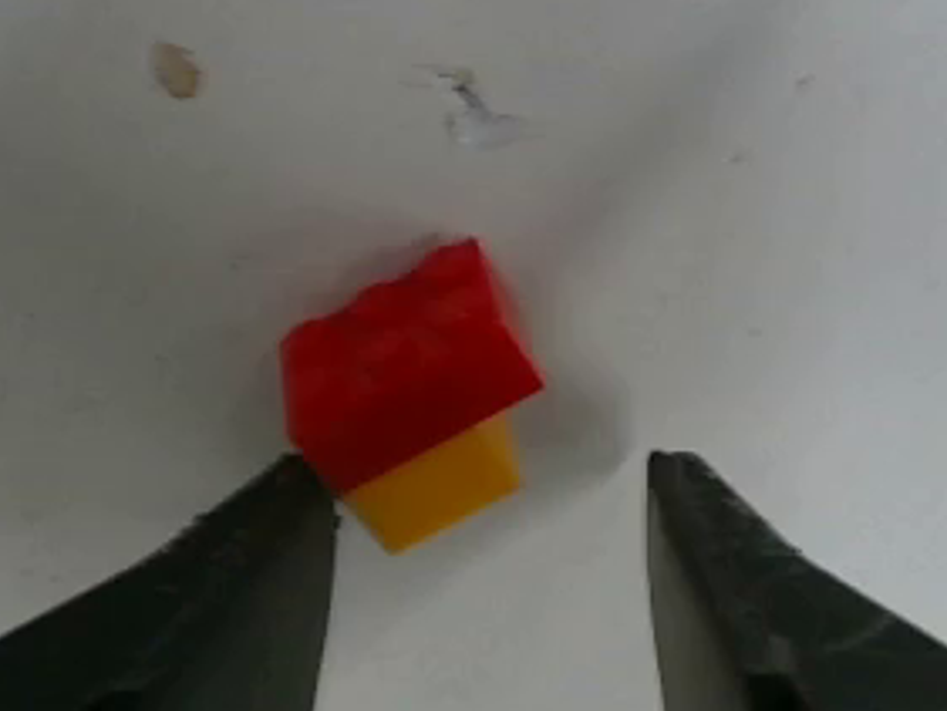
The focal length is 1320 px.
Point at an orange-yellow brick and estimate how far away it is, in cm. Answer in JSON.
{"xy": [439, 486], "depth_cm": 13.4}
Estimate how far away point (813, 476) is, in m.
0.165
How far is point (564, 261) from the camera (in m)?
0.139
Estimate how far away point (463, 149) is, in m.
0.129
